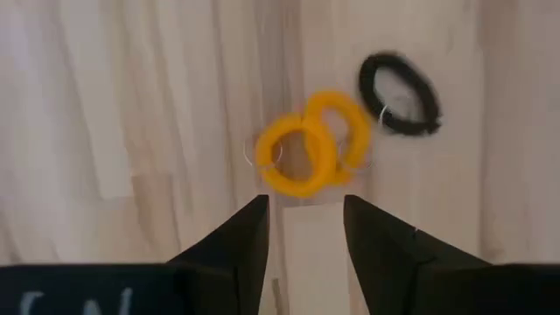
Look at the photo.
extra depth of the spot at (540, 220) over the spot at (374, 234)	0.123 metres
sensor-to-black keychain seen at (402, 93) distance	0.179 metres
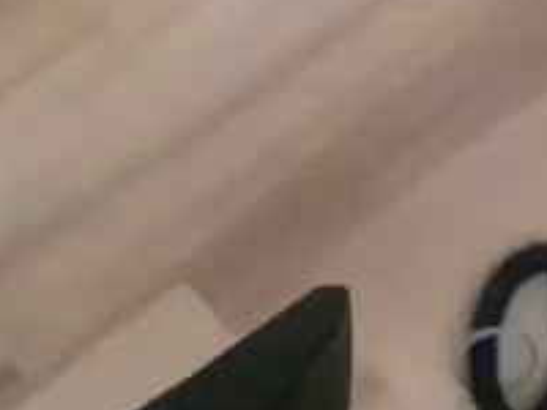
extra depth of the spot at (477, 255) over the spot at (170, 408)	0.187 metres
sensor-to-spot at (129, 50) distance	0.267 metres
